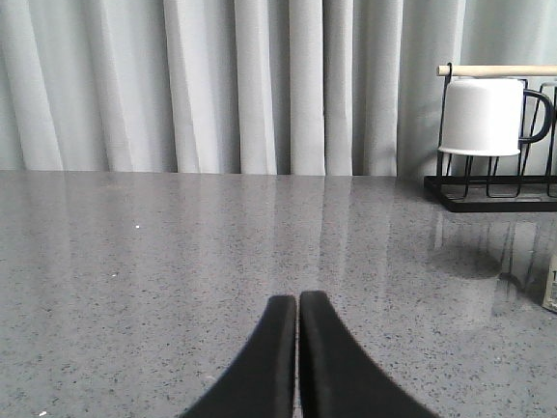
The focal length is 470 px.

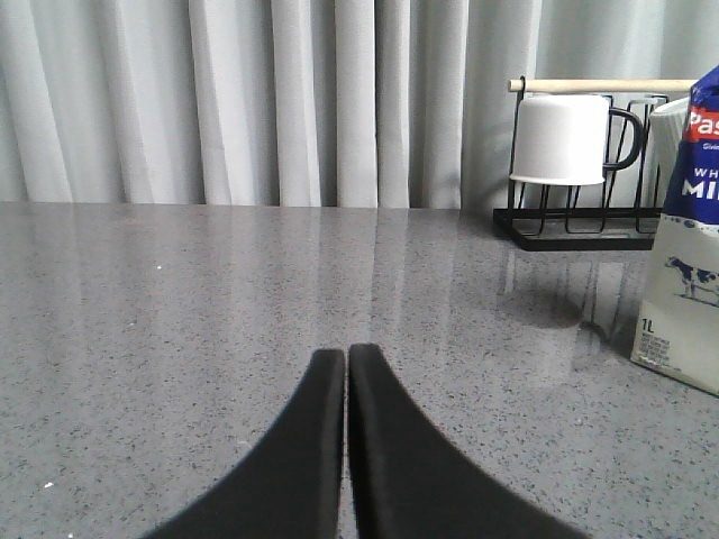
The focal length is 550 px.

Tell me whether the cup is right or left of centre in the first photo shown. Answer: right
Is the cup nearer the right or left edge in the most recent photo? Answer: right
